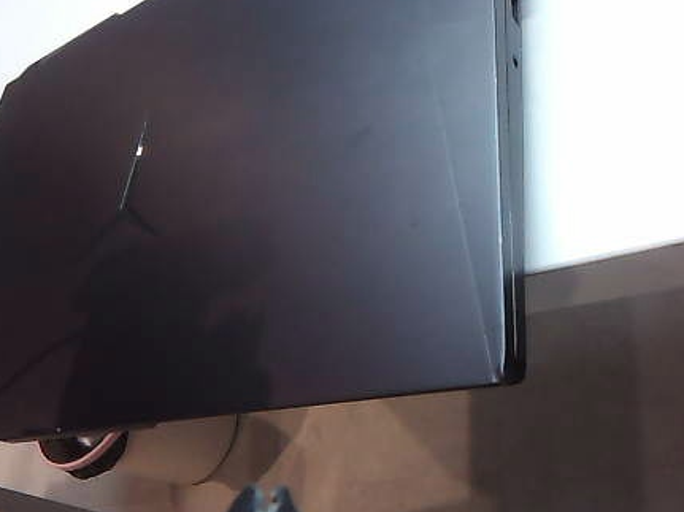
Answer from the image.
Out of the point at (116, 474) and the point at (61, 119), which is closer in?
the point at (61, 119)
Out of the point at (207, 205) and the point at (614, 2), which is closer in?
the point at (614, 2)
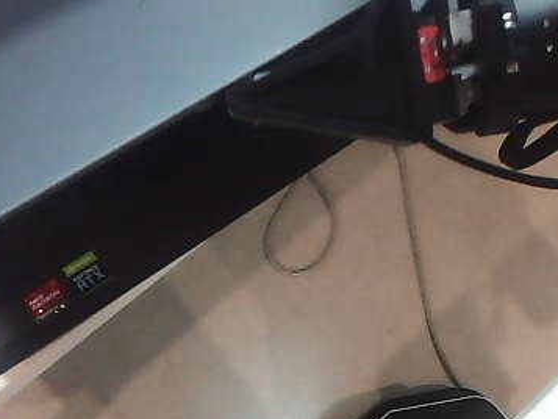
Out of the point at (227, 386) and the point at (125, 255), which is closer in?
the point at (125, 255)
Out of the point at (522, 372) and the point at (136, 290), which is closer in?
the point at (136, 290)
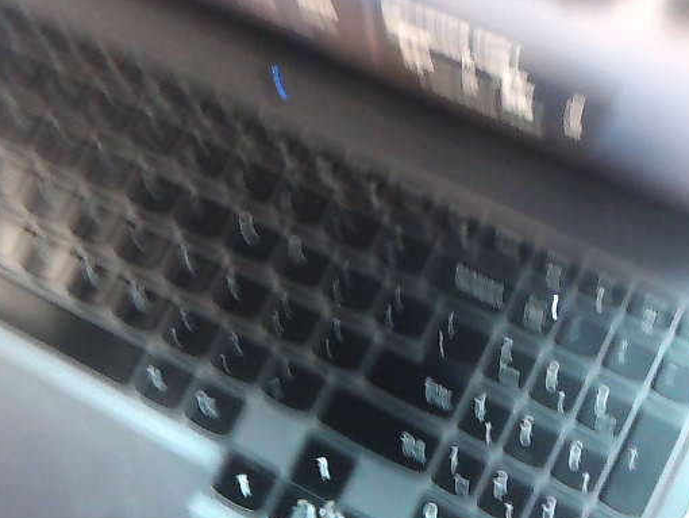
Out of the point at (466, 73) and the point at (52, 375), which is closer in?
the point at (466, 73)
